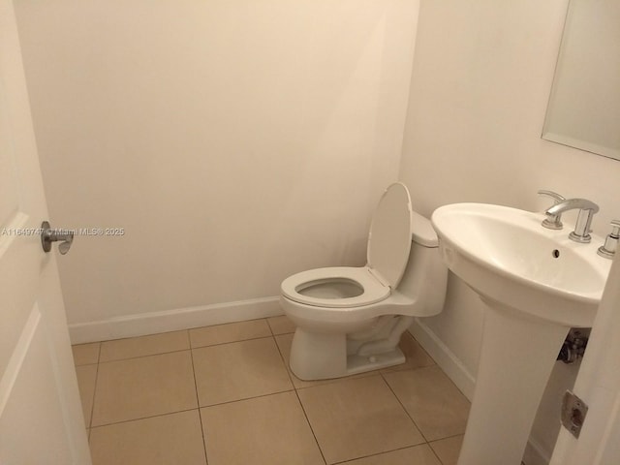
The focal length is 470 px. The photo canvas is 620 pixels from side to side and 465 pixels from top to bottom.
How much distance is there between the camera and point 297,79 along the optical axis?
206 cm

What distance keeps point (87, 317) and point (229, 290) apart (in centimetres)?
66

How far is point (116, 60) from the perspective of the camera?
1.83m

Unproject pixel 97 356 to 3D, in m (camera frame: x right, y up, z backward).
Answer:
(-0.97, -0.57, -2.13)

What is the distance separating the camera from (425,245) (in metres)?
1.89

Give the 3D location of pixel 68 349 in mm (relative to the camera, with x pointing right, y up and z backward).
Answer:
(-598, -289, -1156)

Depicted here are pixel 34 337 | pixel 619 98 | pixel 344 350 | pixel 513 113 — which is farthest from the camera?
pixel 344 350

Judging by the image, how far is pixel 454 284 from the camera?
2.03 meters

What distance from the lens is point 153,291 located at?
2.23 m

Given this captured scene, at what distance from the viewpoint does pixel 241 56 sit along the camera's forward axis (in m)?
1.96

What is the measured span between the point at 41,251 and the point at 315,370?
132cm

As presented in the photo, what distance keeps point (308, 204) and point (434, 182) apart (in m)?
0.61

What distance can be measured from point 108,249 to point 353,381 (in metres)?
1.24

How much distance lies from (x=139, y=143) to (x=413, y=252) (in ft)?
4.07

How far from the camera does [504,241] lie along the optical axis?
1378 mm

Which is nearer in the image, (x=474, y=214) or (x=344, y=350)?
(x=474, y=214)

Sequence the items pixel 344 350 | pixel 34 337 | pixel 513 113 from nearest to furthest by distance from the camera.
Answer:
pixel 34 337, pixel 513 113, pixel 344 350

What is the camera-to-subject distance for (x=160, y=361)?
212 cm

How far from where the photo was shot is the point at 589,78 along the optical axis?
52.7 inches

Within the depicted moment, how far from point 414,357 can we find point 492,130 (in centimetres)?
110

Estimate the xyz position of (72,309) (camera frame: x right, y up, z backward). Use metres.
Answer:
(-1.09, -0.35, -2.15)

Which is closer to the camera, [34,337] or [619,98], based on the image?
[34,337]

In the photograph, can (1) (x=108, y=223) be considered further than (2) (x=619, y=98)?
Yes
